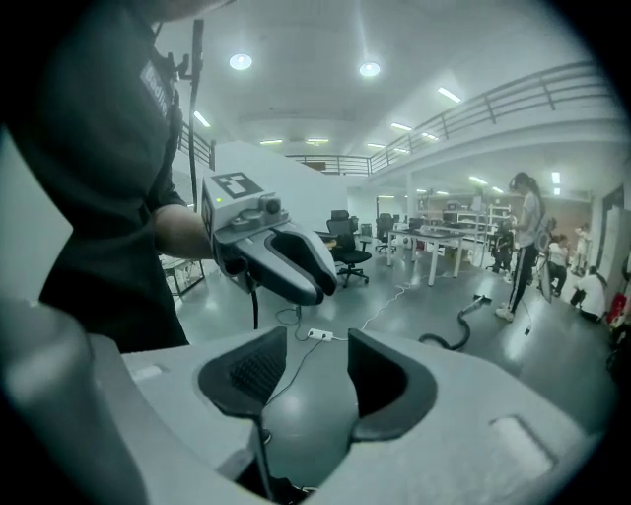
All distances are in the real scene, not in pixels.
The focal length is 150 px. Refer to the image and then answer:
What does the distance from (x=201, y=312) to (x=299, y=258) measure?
2.438 m

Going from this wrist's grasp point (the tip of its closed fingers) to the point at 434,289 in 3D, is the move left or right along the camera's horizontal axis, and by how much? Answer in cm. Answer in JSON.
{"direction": "right", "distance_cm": 179.5}

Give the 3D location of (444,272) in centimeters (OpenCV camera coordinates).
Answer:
(252.7, 40.5, 242.4)

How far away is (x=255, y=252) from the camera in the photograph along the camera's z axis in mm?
155

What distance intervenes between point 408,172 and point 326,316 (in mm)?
5094

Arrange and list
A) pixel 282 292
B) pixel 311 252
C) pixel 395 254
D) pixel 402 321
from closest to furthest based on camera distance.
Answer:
pixel 282 292 → pixel 311 252 → pixel 402 321 → pixel 395 254

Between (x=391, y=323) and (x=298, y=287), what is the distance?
1.650 metres

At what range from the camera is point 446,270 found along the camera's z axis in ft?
8.234

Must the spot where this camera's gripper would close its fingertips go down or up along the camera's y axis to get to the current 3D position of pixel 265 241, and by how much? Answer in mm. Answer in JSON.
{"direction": "up", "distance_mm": 66}

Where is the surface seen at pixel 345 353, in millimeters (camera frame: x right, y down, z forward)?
(238, 847, 1096)

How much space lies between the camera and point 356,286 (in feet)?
7.508

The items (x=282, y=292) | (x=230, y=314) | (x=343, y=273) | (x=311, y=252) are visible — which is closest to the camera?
(x=282, y=292)

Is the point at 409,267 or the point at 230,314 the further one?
the point at 409,267

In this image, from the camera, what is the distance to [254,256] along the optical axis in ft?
0.490

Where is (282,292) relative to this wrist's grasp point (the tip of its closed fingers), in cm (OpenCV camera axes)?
(-2.8, -1.3, 3.8)

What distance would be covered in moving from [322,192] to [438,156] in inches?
138.40

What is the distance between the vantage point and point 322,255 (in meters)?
0.180

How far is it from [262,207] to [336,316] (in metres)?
1.649

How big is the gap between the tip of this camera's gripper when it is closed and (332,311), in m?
1.741

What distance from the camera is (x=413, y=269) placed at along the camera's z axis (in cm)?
275.3

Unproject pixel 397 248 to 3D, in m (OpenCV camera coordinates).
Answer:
(2.733, -0.146, 4.684)

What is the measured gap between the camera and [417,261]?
3.208 m

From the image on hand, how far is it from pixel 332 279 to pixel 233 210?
14.5 cm

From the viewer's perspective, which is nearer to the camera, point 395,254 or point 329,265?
point 329,265

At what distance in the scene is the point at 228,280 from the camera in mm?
2906

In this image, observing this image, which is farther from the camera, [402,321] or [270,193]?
[402,321]

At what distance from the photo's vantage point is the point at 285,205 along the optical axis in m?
4.397
